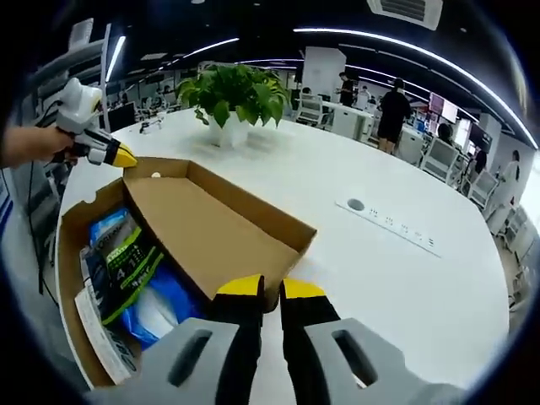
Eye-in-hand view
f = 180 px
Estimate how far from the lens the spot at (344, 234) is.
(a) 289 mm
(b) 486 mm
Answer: a
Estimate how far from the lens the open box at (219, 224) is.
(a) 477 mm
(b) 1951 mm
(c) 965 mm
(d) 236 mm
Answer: d
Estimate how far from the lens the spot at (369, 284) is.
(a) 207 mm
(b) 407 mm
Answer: a
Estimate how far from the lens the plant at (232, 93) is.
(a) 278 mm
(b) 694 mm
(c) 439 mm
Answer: c
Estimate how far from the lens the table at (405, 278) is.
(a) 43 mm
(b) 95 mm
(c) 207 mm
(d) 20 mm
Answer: c
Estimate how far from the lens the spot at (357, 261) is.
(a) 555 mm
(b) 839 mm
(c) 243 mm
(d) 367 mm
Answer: c
